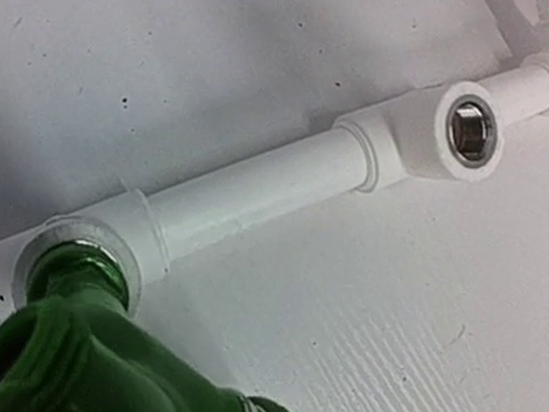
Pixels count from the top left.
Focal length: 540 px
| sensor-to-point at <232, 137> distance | 0.23 m |
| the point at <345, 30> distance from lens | 0.26 m |
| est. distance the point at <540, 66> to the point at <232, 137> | 0.17 m |
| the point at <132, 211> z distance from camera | 0.18 m |
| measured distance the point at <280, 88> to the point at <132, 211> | 0.10 m |
